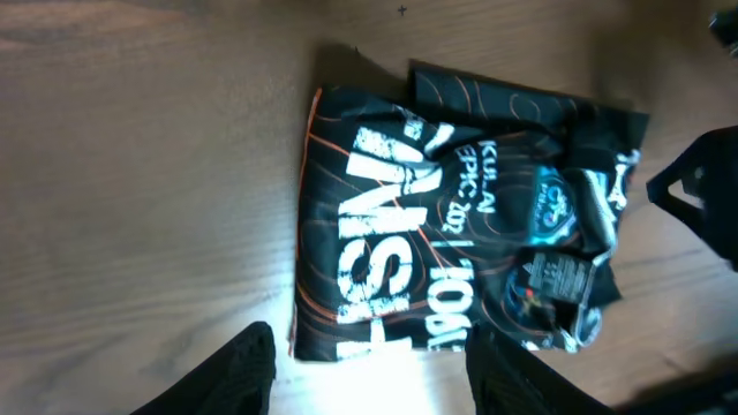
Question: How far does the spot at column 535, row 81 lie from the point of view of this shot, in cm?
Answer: 26.5 centimetres.

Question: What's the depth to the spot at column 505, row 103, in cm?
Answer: 25.9 centimetres.

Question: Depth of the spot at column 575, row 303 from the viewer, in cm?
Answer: 28.1 centimetres.

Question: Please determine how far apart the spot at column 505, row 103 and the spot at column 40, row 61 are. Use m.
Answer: 0.285 metres.

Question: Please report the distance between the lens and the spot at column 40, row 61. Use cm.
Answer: 21.0 centimetres.

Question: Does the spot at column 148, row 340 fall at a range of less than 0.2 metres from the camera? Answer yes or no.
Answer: No.

